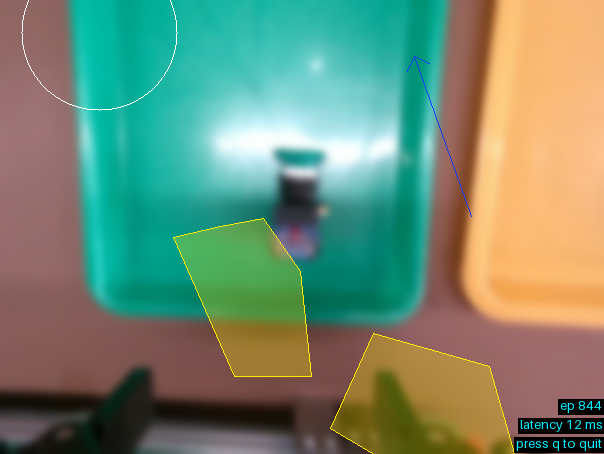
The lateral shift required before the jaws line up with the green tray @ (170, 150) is 3 inches to the left.
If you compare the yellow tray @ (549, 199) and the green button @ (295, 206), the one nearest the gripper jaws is the green button.
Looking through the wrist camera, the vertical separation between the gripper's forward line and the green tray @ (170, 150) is 4 inches up.
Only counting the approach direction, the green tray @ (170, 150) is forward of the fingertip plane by 6 inches.
